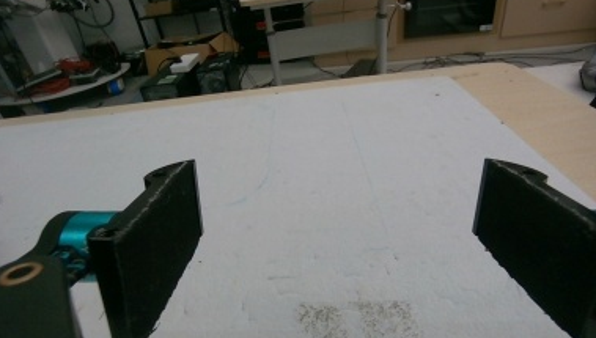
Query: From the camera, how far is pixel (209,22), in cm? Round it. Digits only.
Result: 306
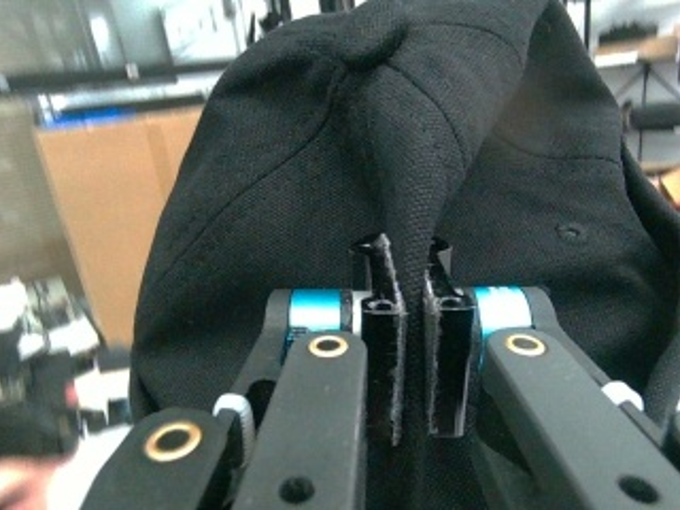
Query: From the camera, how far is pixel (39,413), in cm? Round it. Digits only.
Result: 27
